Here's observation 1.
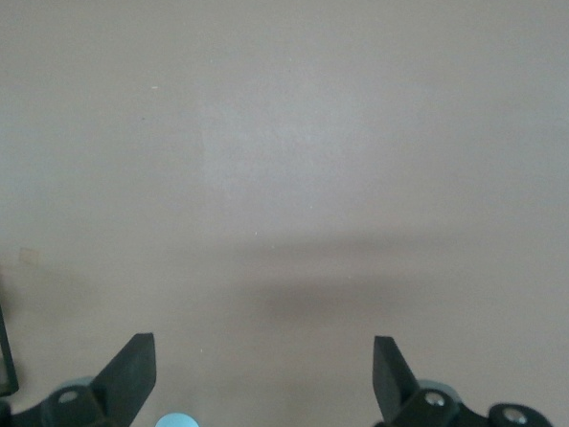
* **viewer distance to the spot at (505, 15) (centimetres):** 50.8
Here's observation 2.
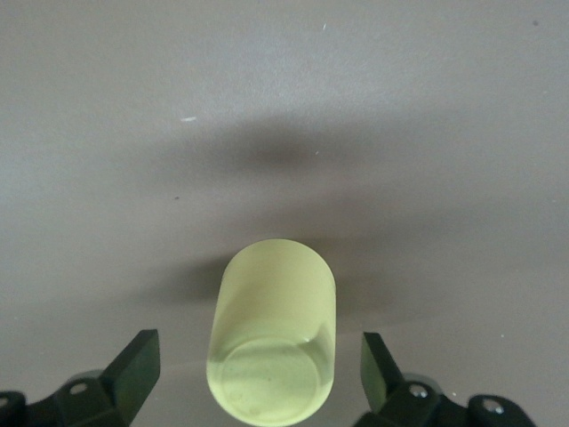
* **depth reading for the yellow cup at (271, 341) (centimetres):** 13.9
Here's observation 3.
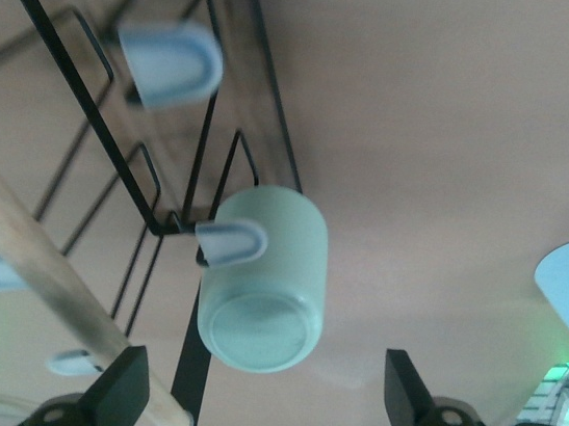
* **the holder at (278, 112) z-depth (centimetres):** 27.7
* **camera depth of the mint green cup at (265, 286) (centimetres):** 19.6
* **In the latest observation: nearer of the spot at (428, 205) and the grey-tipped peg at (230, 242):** grey-tipped peg at (230, 242)
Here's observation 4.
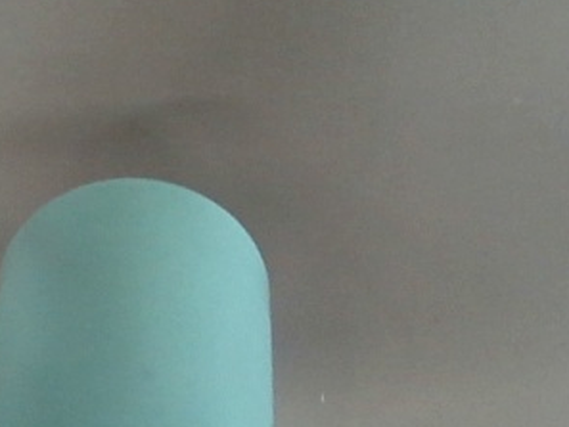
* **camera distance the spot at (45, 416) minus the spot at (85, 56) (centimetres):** -10.9
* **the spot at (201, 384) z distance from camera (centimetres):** 13.5
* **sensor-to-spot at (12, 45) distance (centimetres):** 22.6
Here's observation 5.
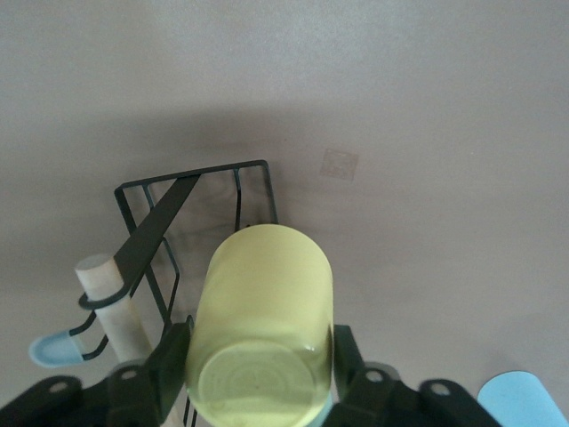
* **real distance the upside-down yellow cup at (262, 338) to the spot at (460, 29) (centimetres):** 26.8
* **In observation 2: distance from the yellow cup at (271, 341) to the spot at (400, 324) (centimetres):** 12.5
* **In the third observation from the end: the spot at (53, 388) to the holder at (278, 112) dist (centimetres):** 52.8
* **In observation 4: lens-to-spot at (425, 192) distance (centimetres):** 27.4
